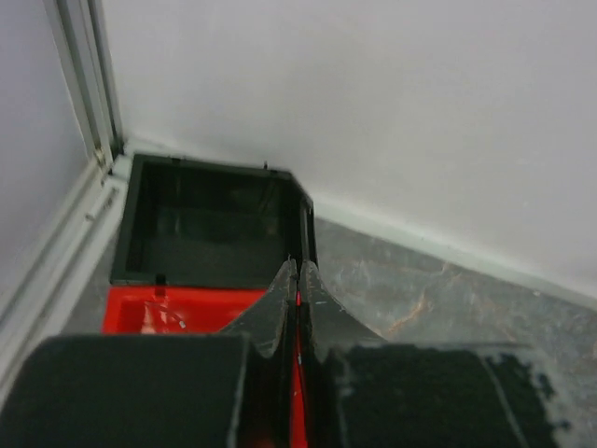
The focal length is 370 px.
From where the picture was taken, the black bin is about thirty-eight centimetres away.
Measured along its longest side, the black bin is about eighteen centimetres.
